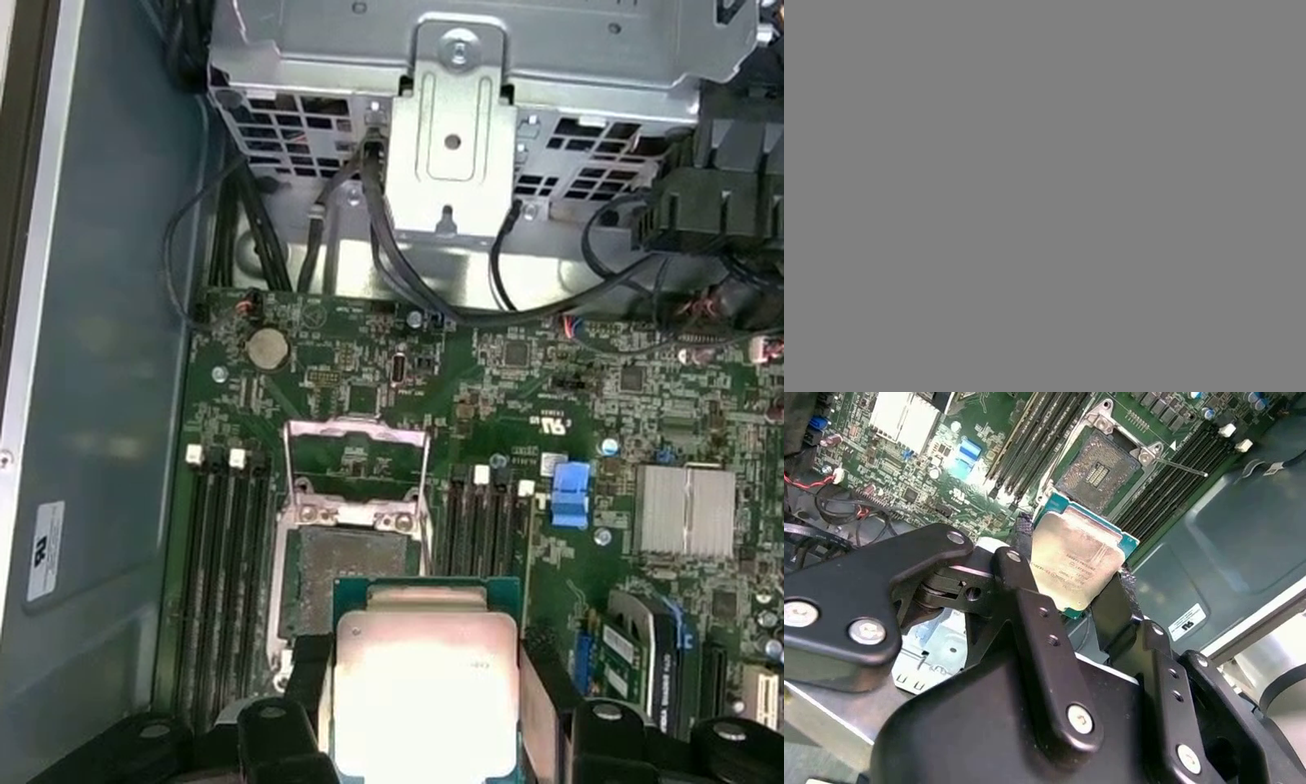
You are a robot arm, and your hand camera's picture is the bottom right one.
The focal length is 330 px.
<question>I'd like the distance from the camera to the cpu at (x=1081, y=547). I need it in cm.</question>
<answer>roughly 14.3 cm</answer>
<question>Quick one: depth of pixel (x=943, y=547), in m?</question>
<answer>roughly 0.096 m</answer>
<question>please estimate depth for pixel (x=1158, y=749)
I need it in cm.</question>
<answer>roughly 6.8 cm</answer>
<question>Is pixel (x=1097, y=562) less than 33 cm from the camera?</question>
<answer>yes</answer>
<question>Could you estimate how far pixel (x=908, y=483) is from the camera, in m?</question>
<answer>roughly 0.295 m</answer>
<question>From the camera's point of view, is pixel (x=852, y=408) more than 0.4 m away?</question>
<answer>no</answer>
